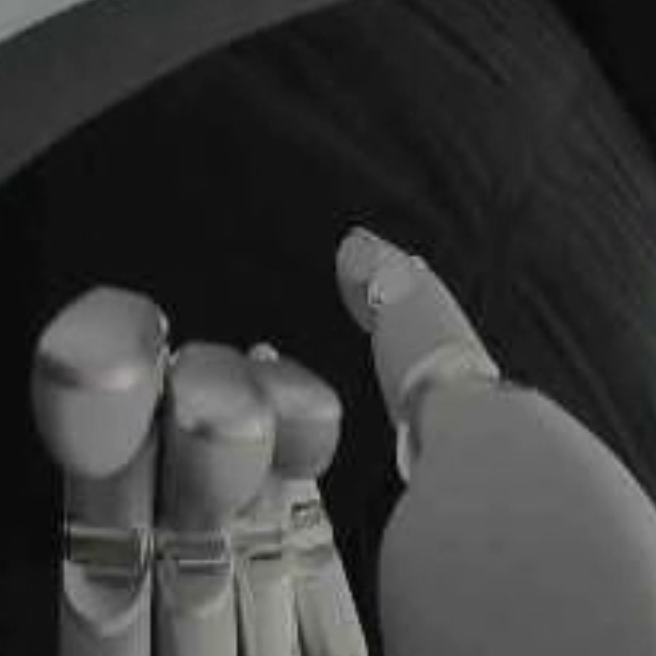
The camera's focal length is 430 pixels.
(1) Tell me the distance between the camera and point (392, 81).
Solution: 109.4 cm.
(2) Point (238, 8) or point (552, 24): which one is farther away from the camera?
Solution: Point (552, 24).
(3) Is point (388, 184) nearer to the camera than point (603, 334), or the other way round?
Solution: Point (388, 184).
